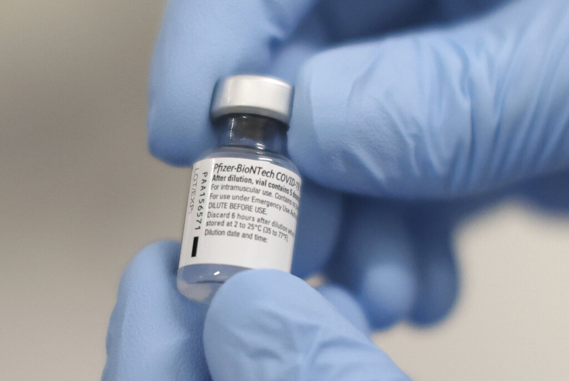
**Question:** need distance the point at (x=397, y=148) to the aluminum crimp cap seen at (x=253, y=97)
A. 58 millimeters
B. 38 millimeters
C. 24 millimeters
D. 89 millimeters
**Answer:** C

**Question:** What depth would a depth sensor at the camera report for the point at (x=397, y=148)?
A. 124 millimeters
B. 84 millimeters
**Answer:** A

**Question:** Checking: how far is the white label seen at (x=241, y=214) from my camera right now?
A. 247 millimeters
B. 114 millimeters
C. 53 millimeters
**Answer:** B

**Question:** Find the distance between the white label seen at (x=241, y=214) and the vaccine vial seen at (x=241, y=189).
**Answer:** 4 millimeters

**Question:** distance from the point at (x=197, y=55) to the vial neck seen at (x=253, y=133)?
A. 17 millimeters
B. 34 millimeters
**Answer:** A

